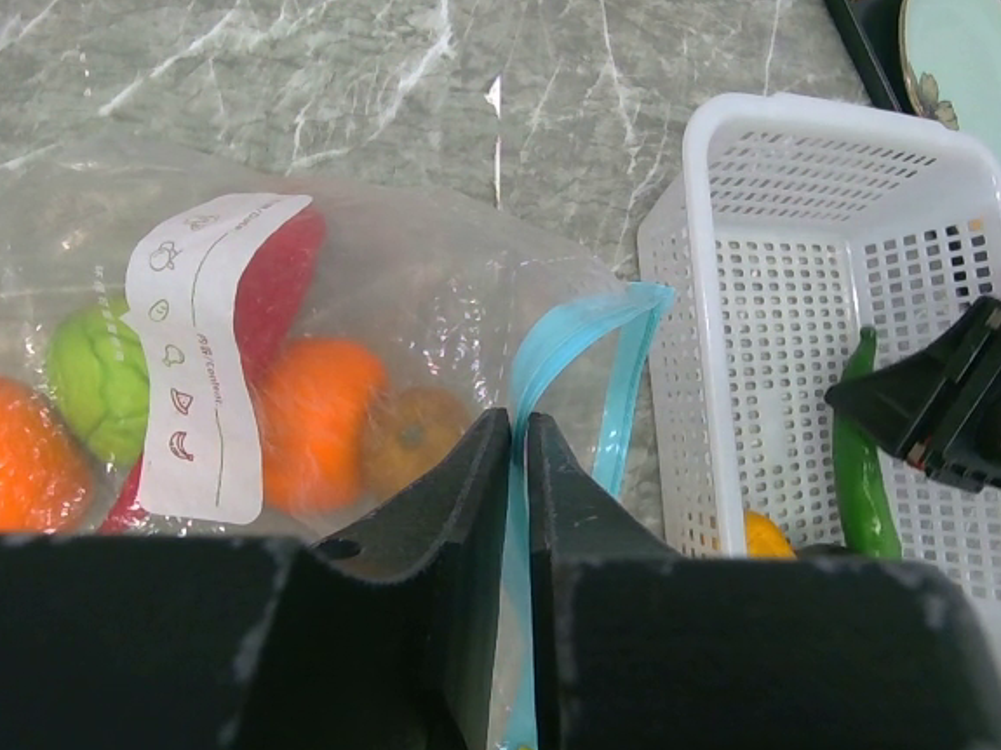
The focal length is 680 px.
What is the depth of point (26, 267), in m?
0.28
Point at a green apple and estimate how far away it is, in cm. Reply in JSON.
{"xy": [100, 381], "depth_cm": 24.1}
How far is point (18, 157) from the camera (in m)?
0.29
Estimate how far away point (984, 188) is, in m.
0.43
